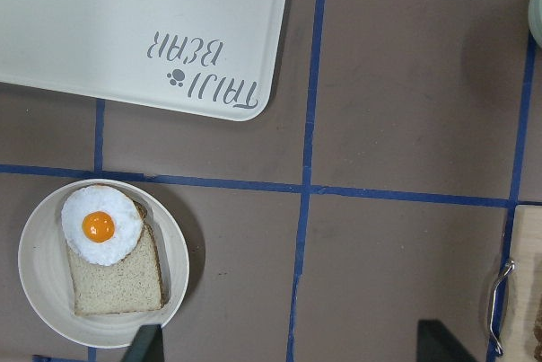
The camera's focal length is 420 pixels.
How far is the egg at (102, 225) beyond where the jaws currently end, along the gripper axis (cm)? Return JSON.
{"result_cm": 31}

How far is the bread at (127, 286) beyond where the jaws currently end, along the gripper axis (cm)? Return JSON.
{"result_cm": 32}

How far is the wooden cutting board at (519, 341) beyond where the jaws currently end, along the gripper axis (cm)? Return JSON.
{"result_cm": 30}

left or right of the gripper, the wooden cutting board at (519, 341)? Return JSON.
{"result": "right"}

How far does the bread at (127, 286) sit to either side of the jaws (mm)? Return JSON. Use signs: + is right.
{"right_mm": -165}

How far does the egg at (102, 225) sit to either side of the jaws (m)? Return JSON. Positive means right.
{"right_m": -0.19}

